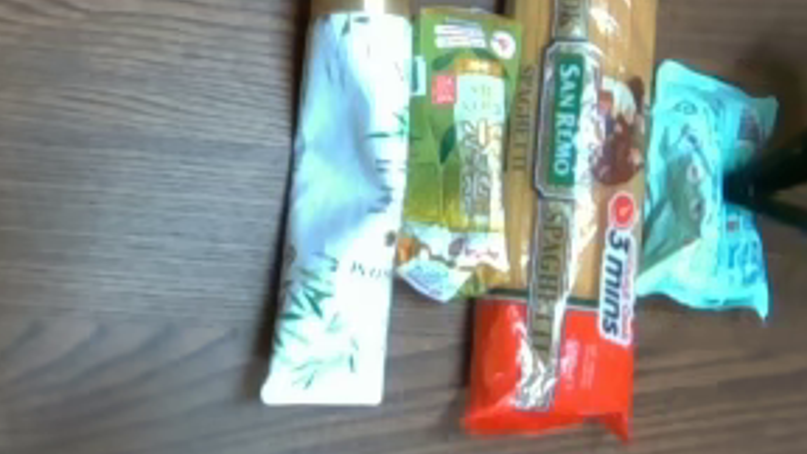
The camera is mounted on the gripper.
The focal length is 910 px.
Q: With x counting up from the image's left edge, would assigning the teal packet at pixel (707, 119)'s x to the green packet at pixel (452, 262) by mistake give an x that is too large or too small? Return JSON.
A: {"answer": "too large"}
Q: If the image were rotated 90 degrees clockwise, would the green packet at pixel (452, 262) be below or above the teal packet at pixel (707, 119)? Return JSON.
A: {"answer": "above"}
